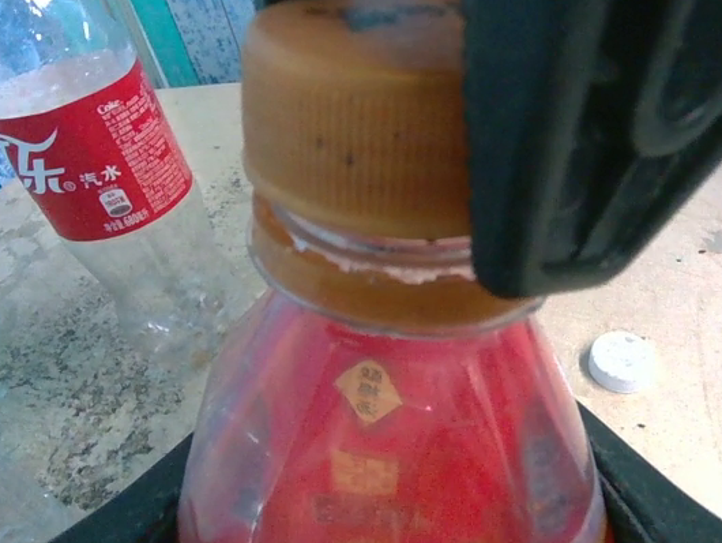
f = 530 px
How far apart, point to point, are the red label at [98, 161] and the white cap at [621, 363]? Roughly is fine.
The distance is about 0.26 metres.
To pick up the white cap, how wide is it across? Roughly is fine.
0.03 metres wide.
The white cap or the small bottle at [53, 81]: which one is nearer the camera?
Closer: the small bottle
